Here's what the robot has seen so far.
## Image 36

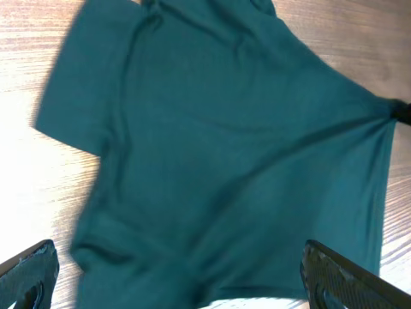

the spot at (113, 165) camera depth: 309 mm
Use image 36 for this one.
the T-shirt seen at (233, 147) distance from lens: 397 mm
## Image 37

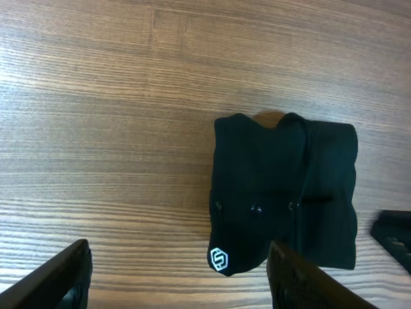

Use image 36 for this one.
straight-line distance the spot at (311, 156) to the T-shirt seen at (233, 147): 157 mm
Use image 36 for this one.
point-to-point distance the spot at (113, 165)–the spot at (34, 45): 152 mm
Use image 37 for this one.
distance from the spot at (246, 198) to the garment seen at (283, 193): 43 mm
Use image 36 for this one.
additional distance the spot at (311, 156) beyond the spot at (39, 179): 206 mm
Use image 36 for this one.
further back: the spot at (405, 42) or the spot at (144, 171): The spot at (405, 42)
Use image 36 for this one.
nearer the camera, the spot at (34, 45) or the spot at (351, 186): The spot at (34, 45)
